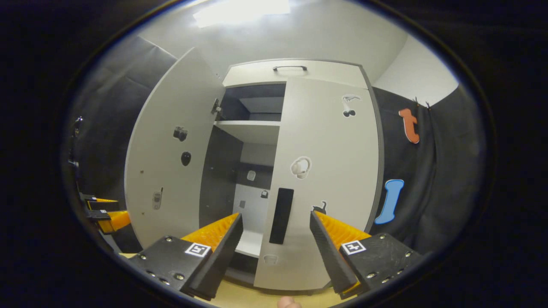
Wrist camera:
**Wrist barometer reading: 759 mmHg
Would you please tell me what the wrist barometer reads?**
759 mmHg

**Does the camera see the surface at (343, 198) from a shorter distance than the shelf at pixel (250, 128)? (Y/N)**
Y

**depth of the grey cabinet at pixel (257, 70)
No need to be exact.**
Roughly 0.39 metres

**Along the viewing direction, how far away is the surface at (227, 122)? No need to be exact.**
Roughly 0.40 metres

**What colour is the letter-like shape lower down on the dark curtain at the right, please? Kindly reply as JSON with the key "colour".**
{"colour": "blue"}

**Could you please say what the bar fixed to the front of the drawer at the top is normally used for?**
Pulling the drawer open

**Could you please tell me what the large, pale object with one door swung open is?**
It is a cabinet.

